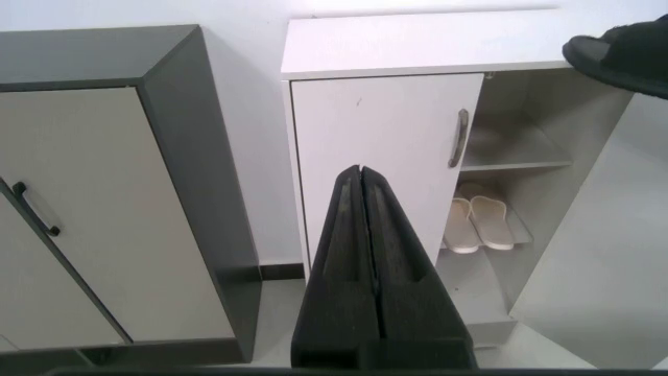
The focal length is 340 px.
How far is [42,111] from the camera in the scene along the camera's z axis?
463 millimetres

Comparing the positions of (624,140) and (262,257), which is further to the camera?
(262,257)

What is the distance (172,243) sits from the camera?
640mm

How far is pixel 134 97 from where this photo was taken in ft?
1.508

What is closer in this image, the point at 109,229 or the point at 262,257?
the point at 109,229

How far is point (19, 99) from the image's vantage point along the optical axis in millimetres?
451

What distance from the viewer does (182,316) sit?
80.0 centimetres

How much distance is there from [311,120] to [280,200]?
516 mm

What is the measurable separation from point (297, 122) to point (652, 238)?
2.177ft

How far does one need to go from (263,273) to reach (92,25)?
82.5 cm

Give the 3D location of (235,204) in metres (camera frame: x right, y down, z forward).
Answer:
(-0.257, 0.028, 0.897)

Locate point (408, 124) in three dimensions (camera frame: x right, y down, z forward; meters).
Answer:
(0.112, -0.102, 0.508)

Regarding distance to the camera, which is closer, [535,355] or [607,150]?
[607,150]

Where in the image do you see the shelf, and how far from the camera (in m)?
[522,146], 0.707 m

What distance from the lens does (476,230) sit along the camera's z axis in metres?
0.817

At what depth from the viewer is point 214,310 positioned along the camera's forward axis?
793mm

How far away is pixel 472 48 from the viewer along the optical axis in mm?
507

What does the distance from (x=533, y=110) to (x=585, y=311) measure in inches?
18.41
